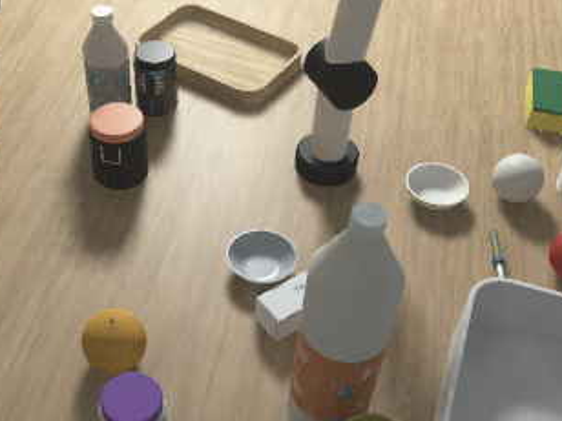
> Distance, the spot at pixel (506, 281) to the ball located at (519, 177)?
22.2 centimetres
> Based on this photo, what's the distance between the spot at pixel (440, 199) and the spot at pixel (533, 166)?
12.7 centimetres
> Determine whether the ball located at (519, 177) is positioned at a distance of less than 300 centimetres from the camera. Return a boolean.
true
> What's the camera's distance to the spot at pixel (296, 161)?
117.9 centimetres
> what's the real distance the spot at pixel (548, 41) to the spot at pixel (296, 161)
57.5 centimetres
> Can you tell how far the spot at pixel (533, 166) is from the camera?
113.7 centimetres
